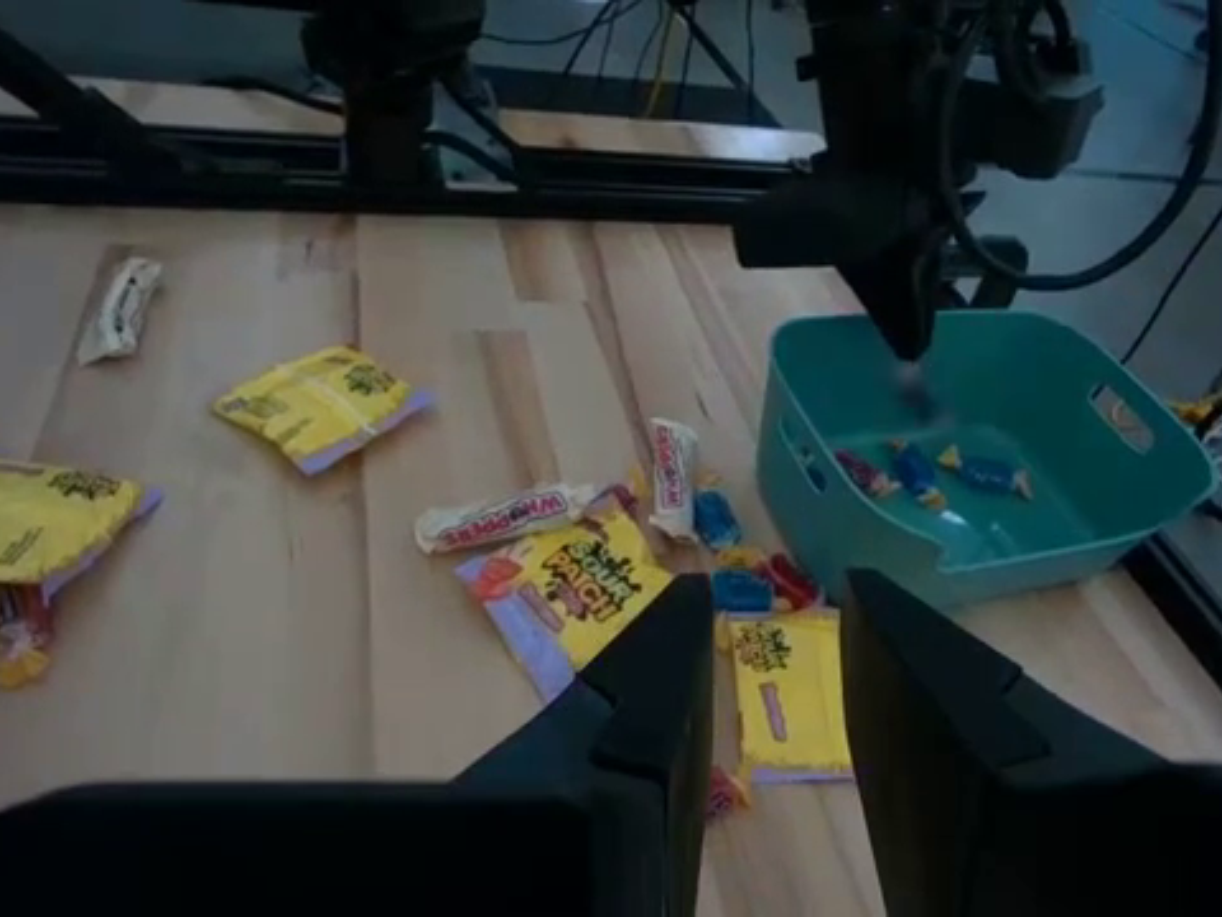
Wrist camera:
- Viewed in portrait after an anticlockwise quarter-turn, does the teal bin at x=1045, y=406 lie toward the bottom or top?
= top
- Would you need to subtract from the yellow packet at x=327, y=398's x-coordinate to reach the centre's x?
= no
- Suppose I mirror this picture across its horizontal axis. Would the teal bin at x=1045, y=406 then appear on the right or left?
= right
